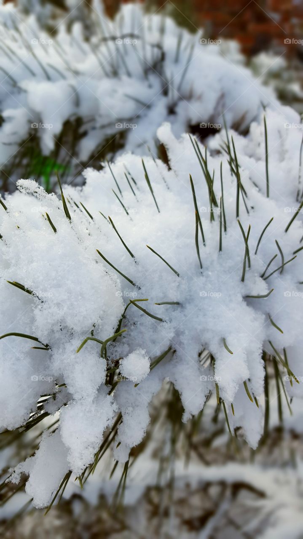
What's the depth to the pine needle at (266, 157), in mm?
roughly 213 mm
